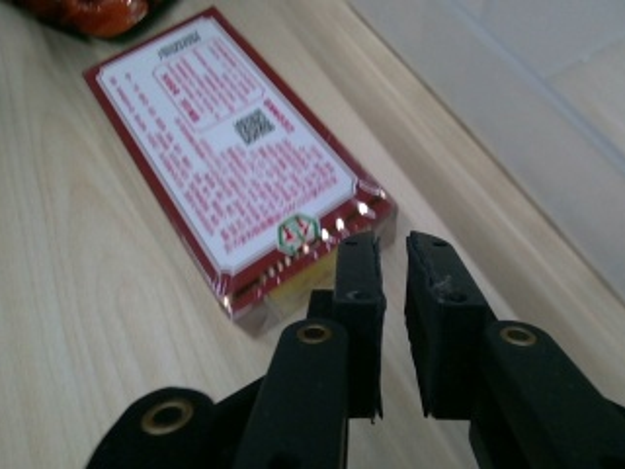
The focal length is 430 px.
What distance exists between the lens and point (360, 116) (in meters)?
0.172

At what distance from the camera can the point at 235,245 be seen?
0.127m

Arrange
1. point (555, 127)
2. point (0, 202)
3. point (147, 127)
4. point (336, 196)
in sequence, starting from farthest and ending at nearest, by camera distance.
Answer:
point (0, 202) → point (147, 127) → point (336, 196) → point (555, 127)

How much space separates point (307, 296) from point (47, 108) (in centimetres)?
15.3

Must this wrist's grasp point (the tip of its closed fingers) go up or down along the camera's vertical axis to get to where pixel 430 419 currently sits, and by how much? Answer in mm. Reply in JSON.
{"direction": "down", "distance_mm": 47}

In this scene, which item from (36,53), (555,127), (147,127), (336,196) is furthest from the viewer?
(36,53)

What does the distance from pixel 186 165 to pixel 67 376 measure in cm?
7.8

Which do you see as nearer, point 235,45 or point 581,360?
point 581,360

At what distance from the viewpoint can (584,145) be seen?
0.100 meters

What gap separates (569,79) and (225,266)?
0.155 m

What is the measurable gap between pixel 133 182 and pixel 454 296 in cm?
14.1

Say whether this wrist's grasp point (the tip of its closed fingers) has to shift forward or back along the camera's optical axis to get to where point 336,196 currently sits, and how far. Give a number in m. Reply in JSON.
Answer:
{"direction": "forward", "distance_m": 0.019}

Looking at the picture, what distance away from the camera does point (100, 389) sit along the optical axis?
13.9 cm

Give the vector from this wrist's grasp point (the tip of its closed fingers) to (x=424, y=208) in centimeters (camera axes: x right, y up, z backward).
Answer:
(2.2, 1.6, -3.8)

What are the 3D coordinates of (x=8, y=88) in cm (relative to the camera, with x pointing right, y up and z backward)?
(-13.9, 6.7, -20.6)

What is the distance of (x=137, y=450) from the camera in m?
0.052

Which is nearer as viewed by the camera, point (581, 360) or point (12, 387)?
point (581, 360)

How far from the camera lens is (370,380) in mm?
75

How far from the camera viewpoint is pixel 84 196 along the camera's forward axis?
0.174 metres

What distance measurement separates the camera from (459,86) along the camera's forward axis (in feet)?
0.463

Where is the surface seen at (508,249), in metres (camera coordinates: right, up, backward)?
(0.066, -0.005, -0.138)

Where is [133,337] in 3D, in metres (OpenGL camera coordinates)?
(-0.059, -0.034, -0.145)

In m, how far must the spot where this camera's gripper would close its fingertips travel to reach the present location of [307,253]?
0.024

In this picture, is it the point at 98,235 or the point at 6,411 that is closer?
the point at 6,411

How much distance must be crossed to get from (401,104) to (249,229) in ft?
0.285

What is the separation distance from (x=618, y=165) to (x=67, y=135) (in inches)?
7.94

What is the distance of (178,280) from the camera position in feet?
0.498
